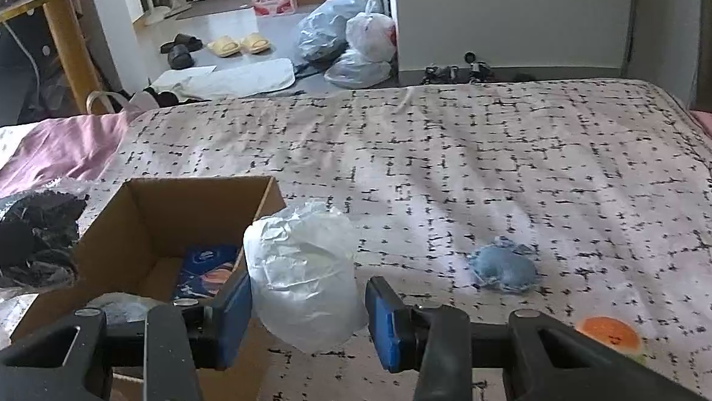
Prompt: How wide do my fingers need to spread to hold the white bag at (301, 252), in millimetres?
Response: 30 mm

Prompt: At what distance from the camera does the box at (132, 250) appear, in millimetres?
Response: 406 mm

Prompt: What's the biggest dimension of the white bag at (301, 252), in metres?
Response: 0.044 m

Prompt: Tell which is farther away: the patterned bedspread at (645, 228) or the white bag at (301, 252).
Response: the patterned bedspread

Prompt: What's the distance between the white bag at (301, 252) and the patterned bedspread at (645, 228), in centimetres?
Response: 42.3 cm

